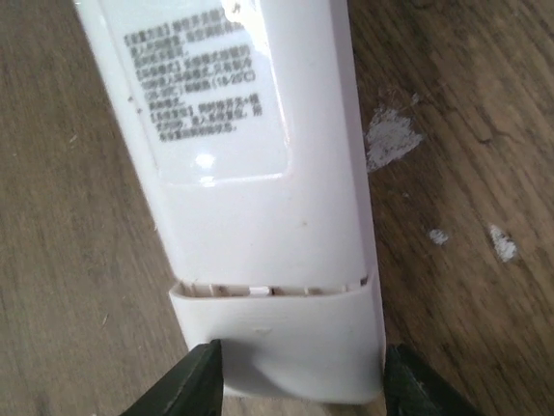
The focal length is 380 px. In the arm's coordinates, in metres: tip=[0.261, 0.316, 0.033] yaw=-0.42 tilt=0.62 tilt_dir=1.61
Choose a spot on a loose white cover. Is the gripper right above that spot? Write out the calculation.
Loose white cover: pixel (285, 342)
Spot straight below the gripper: (313, 367)
Error right in the picture: about -0.004 m
Error up in the picture: about 0.007 m
Picture right, in the arm's axes = (cos(yaw), sin(yaw)) = (cos(-0.42), sin(-0.42)) = (0.913, -0.408)
Picture up, in the arm's axes = (-sin(yaw), cos(yaw)) = (0.408, 0.913)
Move = error right * picture right + error up * picture up = -0.004 * (0.913, -0.408) + 0.007 * (0.408, 0.913) = (-0.001, 0.008) m
Target = tip + move = (0.261, 0.316) + (-0.001, 0.008) = (0.260, 0.324) m
Length of the move = sqrt((-0.001)^2 + 0.008^2) = 0.008 m
Lined up (within 0.02 m)? 0.008 < 0.02, so yes
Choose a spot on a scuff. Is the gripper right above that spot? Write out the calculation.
Scuff: pixel (391, 135)
Spot straight below the gripper: (313, 367)
Error right in the picture: about 0.019 m
Error up in the picture: about 0.065 m
Picture right, in the arm's axes = (cos(yaw), sin(yaw)) = (cos(-0.42), sin(-0.42)) = (0.913, -0.408)
Picture up, in the arm's axes = (-sin(yaw), cos(yaw)) = (0.408, 0.913)
Move = error right * picture right + error up * picture up = 0.019 * (0.913, -0.408) + 0.065 * (0.408, 0.913) = (0.044, 0.052) m
Target = tip + move = (0.261, 0.316) + (0.044, 0.052) = (0.305, 0.368) m
Length of the move = sqrt(0.044^2 + 0.052^2) = 0.068 m
Lined up (within 0.02 m)? 0.068 >= 0.02, so no
